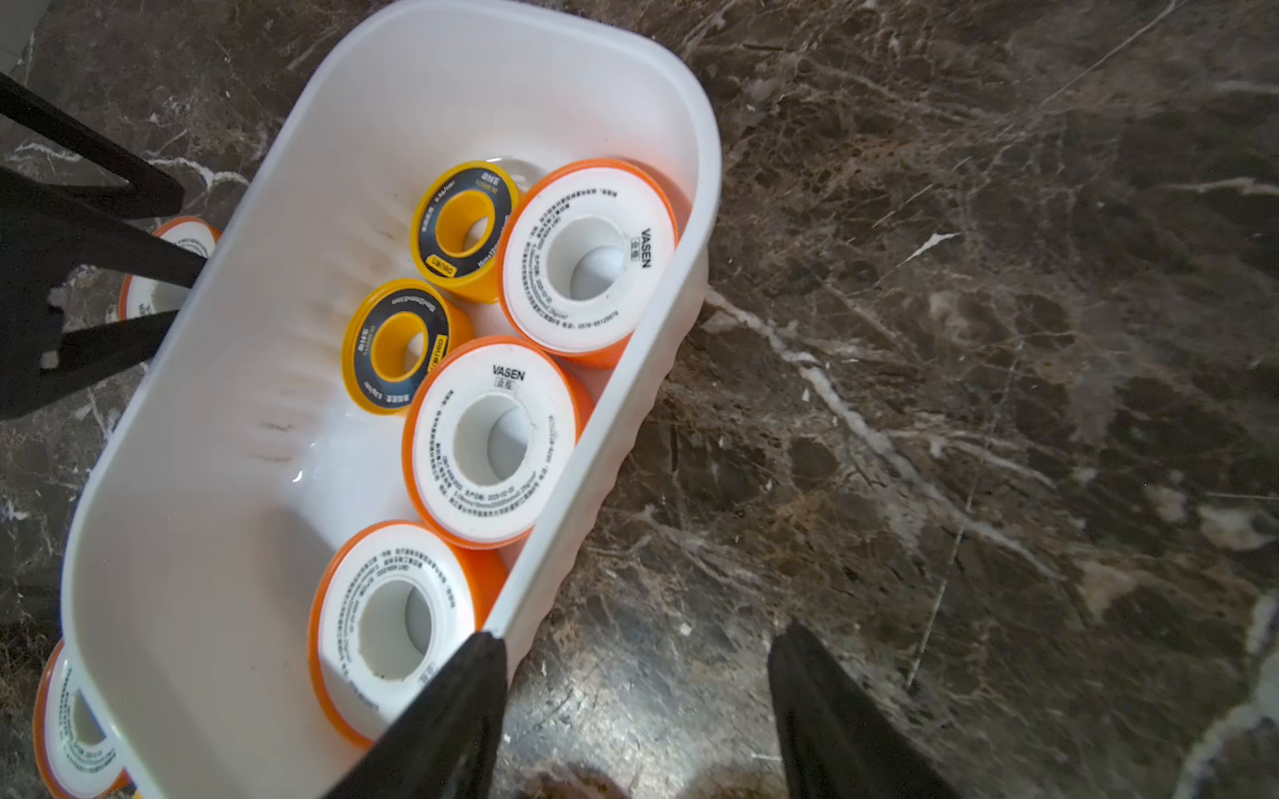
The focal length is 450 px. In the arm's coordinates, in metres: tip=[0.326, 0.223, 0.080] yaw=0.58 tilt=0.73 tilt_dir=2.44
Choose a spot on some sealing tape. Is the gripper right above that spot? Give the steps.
Sealing tape: pixel (406, 594)
Going straight down, the gripper lands at: (688, 594)
Offset right in the picture: about -0.107 m
Offset up in the picture: about -0.003 m
Picture right, in the arm's axes = (cos(yaw), sin(yaw)) = (cos(0.58), sin(0.58)) = (0.836, 0.548)
Picture up, in the arm's axes = (-sin(yaw), cos(yaw)) = (-0.548, 0.836)
Move = offset right * picture right + offset up * picture up = -0.107 * (0.836, 0.548) + (-0.003) * (-0.548, 0.836) = (-0.088, -0.061) m
New position = tip + move = (0.326, 0.223) + (-0.088, -0.061) = (0.238, 0.162) m
Distance to move = sqrt((-0.088)^2 + (-0.061)^2) = 0.107 m
Lined up (within 0.02 m)? 0.107 >= 0.02, so no
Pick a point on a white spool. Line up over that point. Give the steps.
White spool: pixel (593, 237)
Going straight down, the gripper lands at: (688, 594)
Offset right in the picture: about -0.031 m
Offset up in the picture: about 0.123 m
Picture right, in the arm's axes = (cos(yaw), sin(yaw)) = (cos(0.58), sin(0.58)) = (0.836, 0.548)
Picture up, in the arm's axes = (-sin(yaw), cos(yaw)) = (-0.548, 0.836)
Move = offset right * picture right + offset up * picture up = -0.031 * (0.836, 0.548) + 0.123 * (-0.548, 0.836) = (-0.093, 0.086) m
New position = tip + move = (0.326, 0.223) + (-0.093, 0.086) = (0.233, 0.309) m
Distance to move = sqrt((-0.093)^2 + 0.086^2) = 0.127 m
Lined up before moving (within 0.02 m)? 0.127 >= 0.02, so no
